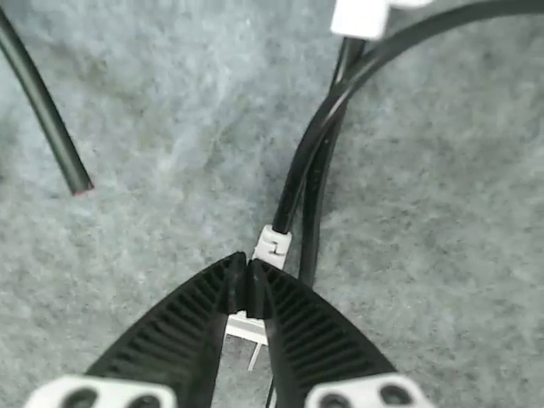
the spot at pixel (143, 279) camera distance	13.2 centimetres
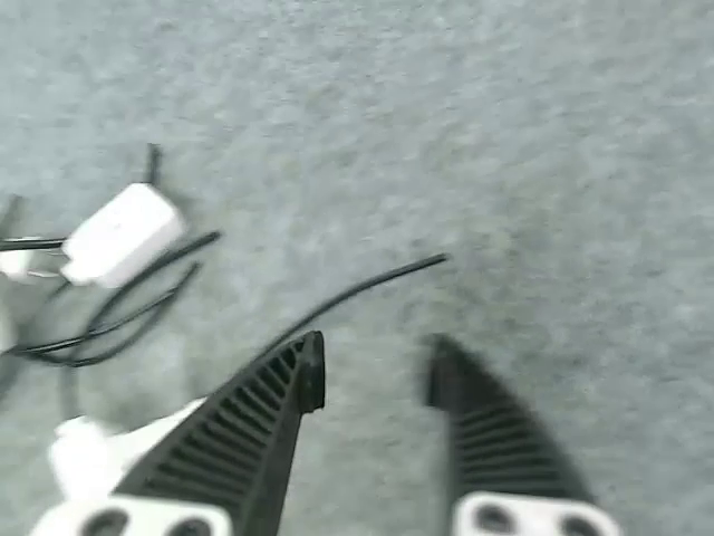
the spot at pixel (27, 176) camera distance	29.3 centimetres
